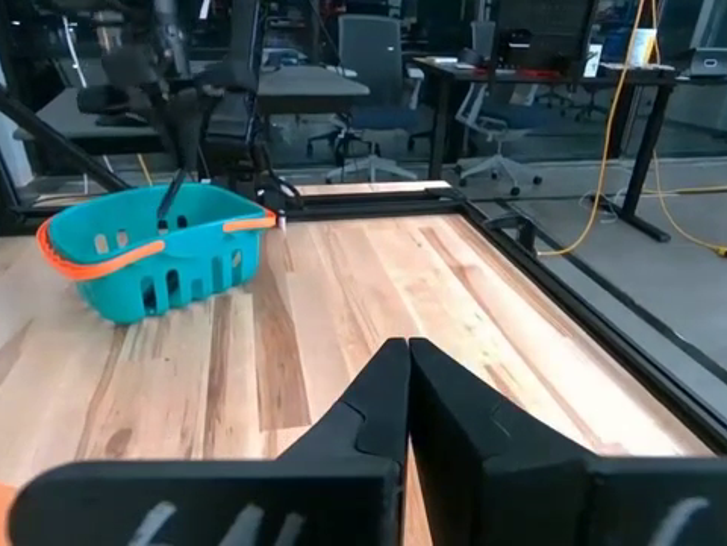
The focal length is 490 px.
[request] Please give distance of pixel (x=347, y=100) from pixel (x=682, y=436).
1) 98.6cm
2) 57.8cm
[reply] 1
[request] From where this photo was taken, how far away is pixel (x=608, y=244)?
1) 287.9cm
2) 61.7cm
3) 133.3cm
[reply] 1
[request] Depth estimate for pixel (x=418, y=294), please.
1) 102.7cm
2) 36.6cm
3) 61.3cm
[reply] 3
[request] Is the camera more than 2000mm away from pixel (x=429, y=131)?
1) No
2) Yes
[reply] 2
